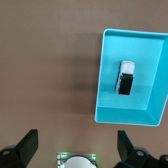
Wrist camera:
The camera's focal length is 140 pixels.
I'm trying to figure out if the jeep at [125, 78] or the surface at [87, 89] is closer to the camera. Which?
jeep at [125, 78]
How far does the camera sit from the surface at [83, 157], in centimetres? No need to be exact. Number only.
67
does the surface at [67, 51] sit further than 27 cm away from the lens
yes
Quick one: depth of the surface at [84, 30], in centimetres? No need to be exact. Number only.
48
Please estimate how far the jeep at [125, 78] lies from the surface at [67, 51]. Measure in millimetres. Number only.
232
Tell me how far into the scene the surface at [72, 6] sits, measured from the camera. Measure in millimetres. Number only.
457
